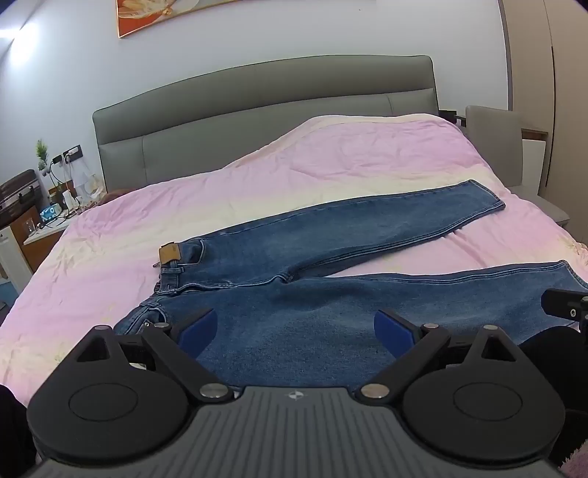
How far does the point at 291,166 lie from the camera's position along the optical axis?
1.004 metres

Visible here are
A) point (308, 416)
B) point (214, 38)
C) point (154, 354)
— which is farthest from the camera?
point (214, 38)

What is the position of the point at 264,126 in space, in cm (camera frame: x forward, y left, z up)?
(121.4, 15.6, 56.1)

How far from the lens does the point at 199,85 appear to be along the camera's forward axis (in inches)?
44.70

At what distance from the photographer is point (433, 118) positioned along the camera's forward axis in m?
1.056

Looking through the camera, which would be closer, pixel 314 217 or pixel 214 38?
pixel 314 217

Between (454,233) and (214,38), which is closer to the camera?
(454,233)

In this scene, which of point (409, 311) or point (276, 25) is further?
point (276, 25)

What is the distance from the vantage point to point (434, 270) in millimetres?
482

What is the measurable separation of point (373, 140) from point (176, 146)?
936 millimetres

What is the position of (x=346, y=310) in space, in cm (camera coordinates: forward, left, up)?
(41.3, -7.8, -10.4)

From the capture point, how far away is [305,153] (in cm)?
102.3

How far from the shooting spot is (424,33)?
3.723ft

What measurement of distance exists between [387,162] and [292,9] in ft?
3.420

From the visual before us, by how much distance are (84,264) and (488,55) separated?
2.467 m

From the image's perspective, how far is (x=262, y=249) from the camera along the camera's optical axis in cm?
59.9

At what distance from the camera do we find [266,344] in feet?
1.216

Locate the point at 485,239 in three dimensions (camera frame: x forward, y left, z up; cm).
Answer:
(52.1, -43.7, 1.1)

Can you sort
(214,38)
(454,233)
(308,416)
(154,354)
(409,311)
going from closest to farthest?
(308,416) → (154,354) → (409,311) → (454,233) → (214,38)

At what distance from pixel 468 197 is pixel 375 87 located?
0.864 meters

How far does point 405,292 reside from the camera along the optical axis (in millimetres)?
433

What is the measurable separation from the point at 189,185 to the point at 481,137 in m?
1.351

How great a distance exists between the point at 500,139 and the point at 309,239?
1.216 meters
